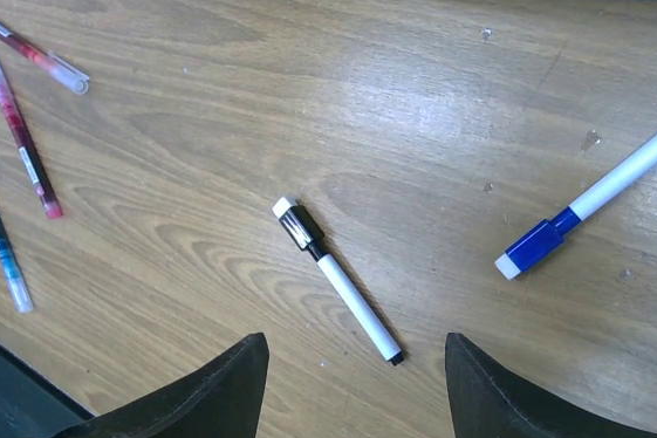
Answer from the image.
Q: If this photo were printed on thin paper and viewed through the back against a light, would the blue pen seen at x=546, y=237 appear to the right or left of the red pen seen at x=27, y=151?
A: left
Q: Which direction, left or right, in the camera's frame, would you tell someone to slide the blue pen seen at x=546, y=237 so it sits level with the gripper side to side?
A: left
Q: Leaving out the nearer of the blue pen seen at x=546, y=237 and the red pen seen at x=27, y=151 to the camera, is the blue pen seen at x=546, y=237 the one left?
A: no
Q: Would it be accurate to say the blue pen seen at x=546, y=237 is farther from the camera than the red pen seen at x=27, y=151?
A: no
Q: If this photo were cut into a left photo and a right photo, which one, right or left, would the red pen seen at x=27, y=151 mostly be missing from?
A: right
